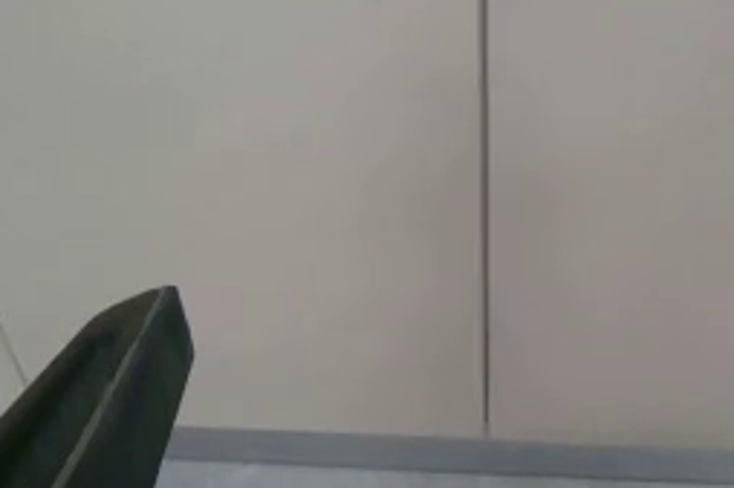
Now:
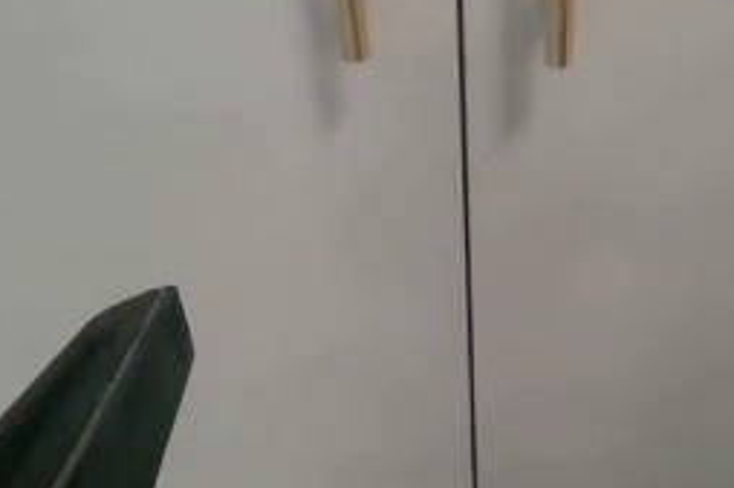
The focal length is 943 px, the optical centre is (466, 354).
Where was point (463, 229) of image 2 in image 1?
[480, 68]
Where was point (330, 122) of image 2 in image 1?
out of view
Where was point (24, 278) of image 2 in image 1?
[129, 113]
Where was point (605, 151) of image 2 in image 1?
out of view
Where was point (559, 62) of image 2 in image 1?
out of view
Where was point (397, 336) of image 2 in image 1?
[425, 166]
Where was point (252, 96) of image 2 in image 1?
out of view
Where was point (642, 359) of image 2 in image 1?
[621, 187]
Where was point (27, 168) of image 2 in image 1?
[142, 14]
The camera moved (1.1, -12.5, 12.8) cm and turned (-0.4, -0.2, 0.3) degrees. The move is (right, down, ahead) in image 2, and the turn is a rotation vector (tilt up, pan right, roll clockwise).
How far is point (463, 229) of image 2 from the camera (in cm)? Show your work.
In image 1: (480, 68)
Lens distortion: small
Without the rotation = (480, 68) rotated by (0.4, 0.2, -0.3) degrees = (482, 61)
Shift in y = 61 - 229 = -168 px
Pixels from centre = 61 - 354 = -293 px
Depth = (focal length * move down - pixels from centre * move ahead) / shift = (943 * (-12.5) - (-293) * 12.8) / (-168) = (-11787.5 - (-3750.4)) / (-168) = -8037.1 / (-168) = 47.8 cm
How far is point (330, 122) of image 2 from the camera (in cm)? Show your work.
In image 1: out of view, so can't triangulate
Depth ≈ 42.9 cm
